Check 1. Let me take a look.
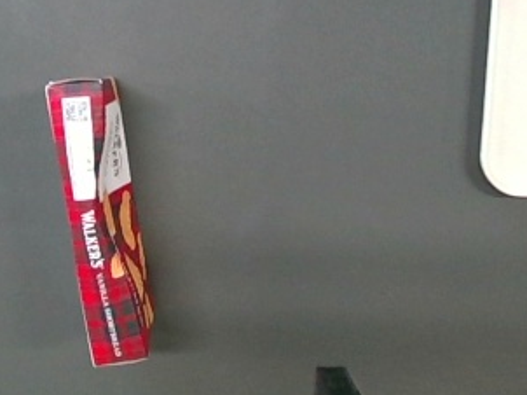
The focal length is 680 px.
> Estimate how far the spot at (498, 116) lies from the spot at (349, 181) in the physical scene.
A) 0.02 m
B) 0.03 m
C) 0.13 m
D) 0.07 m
C) 0.13 m
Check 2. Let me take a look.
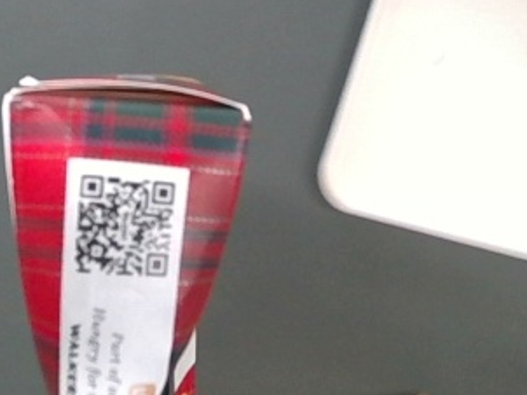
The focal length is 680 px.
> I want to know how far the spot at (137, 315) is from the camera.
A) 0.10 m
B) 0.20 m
A) 0.10 m
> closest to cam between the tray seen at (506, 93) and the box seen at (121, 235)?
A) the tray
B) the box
B) the box
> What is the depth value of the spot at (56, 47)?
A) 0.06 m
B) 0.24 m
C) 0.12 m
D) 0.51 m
D) 0.51 m
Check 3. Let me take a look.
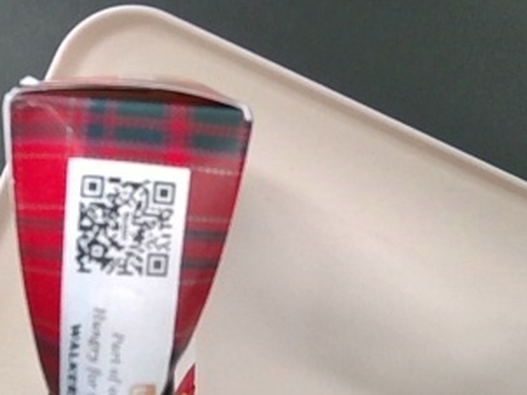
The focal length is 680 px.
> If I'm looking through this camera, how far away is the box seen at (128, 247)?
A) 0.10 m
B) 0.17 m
A) 0.10 m
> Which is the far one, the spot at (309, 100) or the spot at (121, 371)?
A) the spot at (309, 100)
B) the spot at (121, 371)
A) the spot at (309, 100)
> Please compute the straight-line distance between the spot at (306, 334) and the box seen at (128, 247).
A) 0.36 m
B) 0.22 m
B) 0.22 m
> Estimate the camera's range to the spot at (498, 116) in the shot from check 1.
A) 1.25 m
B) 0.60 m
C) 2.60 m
B) 0.60 m
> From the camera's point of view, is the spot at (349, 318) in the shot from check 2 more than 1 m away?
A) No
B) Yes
A) No
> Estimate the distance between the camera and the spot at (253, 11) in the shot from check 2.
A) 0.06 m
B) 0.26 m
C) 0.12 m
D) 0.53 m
D) 0.53 m
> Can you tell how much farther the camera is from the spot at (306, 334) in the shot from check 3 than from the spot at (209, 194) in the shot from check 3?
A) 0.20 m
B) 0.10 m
A) 0.20 m
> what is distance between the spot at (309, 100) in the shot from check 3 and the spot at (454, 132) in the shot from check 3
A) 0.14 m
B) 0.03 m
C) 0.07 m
C) 0.07 m
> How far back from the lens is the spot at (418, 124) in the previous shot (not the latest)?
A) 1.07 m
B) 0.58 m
B) 0.58 m
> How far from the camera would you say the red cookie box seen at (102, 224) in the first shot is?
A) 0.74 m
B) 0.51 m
B) 0.51 m
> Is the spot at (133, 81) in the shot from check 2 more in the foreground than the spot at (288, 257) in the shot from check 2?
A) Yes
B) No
A) Yes
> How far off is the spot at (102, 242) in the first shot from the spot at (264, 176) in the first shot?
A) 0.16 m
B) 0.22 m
A) 0.16 m
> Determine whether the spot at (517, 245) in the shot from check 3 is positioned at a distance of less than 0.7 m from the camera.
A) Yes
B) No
A) Yes
